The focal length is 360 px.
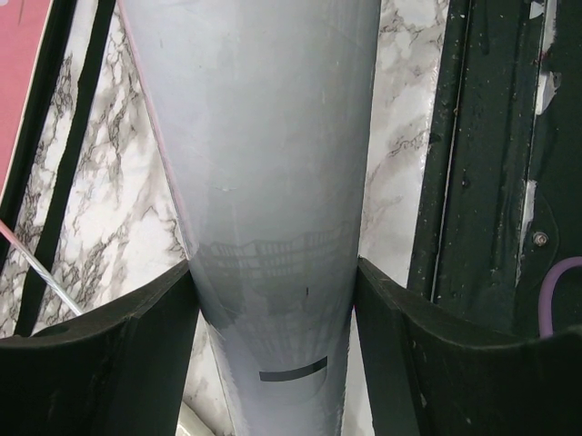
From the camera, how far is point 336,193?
0.099 m

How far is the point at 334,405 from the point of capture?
0.501ft

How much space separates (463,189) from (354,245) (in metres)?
0.239

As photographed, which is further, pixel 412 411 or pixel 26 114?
pixel 26 114

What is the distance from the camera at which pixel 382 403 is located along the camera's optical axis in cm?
10.0

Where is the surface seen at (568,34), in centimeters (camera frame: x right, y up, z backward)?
(23.9, 16.3, -30.7)

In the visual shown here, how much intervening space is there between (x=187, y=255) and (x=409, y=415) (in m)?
0.079

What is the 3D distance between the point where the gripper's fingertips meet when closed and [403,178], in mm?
208

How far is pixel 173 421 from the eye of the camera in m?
0.112

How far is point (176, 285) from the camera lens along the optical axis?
115mm

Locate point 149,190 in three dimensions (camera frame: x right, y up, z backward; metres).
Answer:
(-0.142, 0.032, -0.350)

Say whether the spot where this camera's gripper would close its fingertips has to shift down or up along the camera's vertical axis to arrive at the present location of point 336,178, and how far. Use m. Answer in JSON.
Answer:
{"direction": "up", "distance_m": 0.031}

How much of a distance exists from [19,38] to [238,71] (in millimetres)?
434

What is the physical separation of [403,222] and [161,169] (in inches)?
9.31

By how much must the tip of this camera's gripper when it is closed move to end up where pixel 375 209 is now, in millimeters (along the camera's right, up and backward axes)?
(80, 30, -171)

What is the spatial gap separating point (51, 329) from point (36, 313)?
0.352 m

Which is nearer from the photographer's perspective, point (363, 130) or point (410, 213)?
point (363, 130)

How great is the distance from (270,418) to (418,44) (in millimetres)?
330

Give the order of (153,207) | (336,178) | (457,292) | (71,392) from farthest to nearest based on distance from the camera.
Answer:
(153,207), (457,292), (336,178), (71,392)

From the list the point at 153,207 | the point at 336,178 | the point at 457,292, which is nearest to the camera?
the point at 336,178

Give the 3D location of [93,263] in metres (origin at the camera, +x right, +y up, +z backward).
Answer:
(-0.200, -0.041, -0.352)

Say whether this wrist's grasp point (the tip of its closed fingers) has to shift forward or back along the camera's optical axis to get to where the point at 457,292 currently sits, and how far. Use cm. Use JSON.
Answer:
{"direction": "forward", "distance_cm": 15.7}

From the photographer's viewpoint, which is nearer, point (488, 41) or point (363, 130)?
point (363, 130)

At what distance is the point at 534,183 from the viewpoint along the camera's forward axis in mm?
301

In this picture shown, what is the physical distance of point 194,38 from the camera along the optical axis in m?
0.076

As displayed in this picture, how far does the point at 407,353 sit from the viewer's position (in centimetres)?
7.8

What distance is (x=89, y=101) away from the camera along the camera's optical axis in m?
0.368
